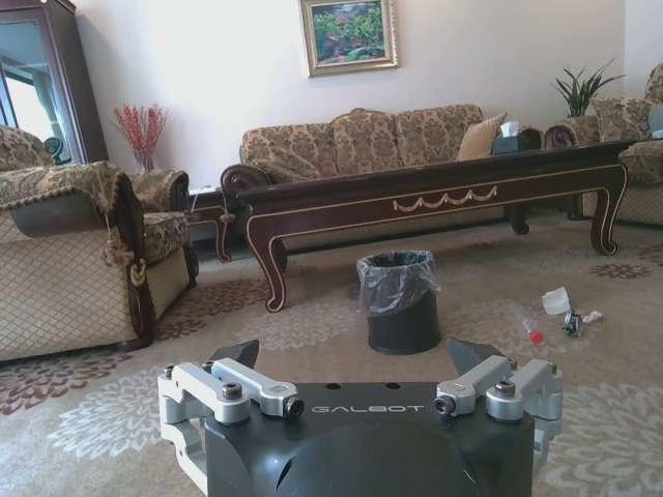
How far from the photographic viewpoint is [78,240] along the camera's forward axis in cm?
133.4

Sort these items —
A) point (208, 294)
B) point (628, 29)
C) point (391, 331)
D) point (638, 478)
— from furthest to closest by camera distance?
point (628, 29), point (208, 294), point (391, 331), point (638, 478)

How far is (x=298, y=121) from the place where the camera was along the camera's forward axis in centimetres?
357.2

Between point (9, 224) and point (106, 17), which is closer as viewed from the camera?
point (9, 224)

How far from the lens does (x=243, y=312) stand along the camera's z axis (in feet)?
5.756

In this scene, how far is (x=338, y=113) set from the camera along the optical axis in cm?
360.0

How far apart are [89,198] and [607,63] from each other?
14.686ft

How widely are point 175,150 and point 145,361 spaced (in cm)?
257.1

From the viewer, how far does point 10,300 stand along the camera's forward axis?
1356 mm

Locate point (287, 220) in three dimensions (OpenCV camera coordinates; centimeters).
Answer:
(-18.4, -13.8, 164.2)

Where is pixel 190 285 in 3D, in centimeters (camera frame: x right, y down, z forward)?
(-79.3, 17.1, 225.8)

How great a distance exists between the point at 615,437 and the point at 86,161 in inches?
136.13

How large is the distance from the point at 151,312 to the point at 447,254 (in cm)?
154.5

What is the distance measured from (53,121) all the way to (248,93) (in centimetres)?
148.6

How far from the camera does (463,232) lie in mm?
2860

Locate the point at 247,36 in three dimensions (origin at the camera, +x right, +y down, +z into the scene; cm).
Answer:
(-72.0, -182.2, 339.0)

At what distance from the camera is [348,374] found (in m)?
1.105

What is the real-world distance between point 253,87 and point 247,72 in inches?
4.93

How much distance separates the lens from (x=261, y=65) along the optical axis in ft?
11.303

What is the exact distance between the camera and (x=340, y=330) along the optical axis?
141.7cm

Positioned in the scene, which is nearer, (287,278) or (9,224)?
(9,224)

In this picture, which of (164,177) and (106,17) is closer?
(164,177)

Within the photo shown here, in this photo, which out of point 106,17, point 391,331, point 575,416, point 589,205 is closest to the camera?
point 575,416
